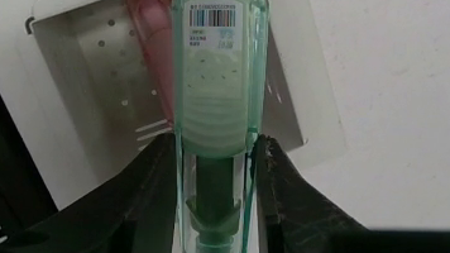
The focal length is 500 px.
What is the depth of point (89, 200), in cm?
9.5
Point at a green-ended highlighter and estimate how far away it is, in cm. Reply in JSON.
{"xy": [218, 14], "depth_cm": 13.3}
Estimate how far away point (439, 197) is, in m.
0.379
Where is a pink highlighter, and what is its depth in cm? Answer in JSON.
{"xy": [148, 4], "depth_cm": 23.7}
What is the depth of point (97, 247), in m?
0.068
